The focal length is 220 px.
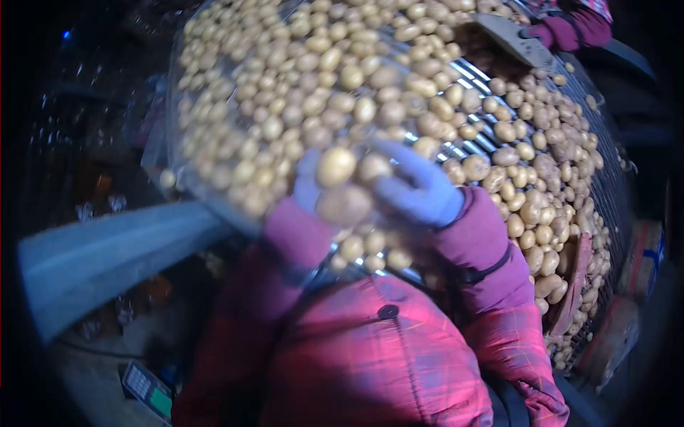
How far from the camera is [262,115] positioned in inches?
13.79

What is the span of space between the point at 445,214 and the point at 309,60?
35.1 cm

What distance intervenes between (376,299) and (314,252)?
112 millimetres

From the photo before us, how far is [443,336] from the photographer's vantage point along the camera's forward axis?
16.8 centimetres

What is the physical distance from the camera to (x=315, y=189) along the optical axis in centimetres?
27.8

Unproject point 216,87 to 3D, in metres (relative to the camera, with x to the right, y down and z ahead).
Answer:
(-0.282, -0.265, 0.342)

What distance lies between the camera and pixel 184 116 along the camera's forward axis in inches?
13.69

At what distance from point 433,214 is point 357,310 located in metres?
0.132

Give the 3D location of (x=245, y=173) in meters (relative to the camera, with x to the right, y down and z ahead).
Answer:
(-0.191, -0.071, 0.364)

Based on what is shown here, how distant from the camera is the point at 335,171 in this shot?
0.837 feet

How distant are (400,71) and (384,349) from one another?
43.7 centimetres

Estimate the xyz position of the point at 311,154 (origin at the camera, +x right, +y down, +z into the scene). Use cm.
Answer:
(-4.9, -7.4, 26.9)

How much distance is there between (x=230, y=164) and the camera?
36.3cm

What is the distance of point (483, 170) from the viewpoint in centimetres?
33.5

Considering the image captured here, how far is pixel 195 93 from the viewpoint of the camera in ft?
1.115

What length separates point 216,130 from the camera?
1.179 ft

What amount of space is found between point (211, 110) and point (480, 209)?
50.0 cm

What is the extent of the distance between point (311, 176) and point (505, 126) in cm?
39.0
